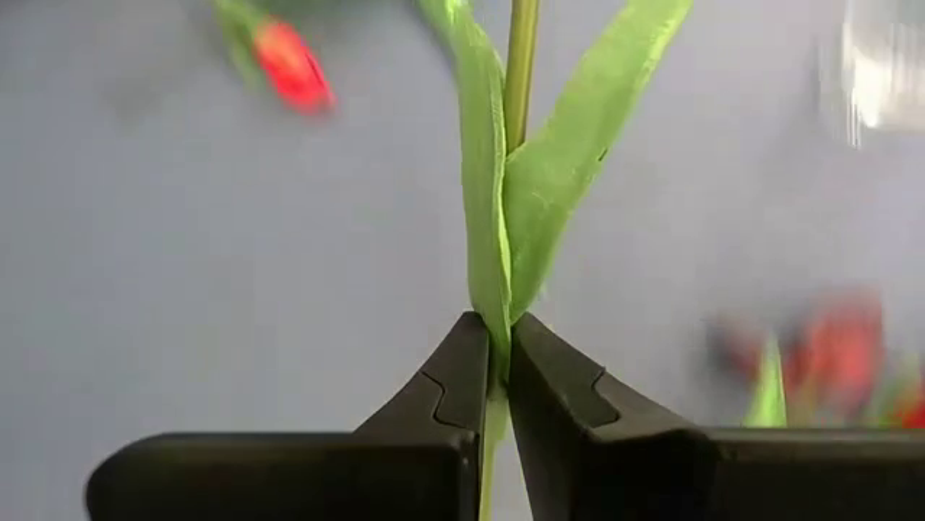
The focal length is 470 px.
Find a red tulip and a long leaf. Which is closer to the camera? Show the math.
Red tulip: at (284, 55), depth: about 35.6 cm
Long leaf: at (554, 165), depth: about 9.6 cm
Compare the depths: 9.6 < 35.6
Closer: long leaf
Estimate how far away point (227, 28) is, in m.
0.39
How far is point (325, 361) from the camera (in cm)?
28.5
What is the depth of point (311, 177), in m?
0.33
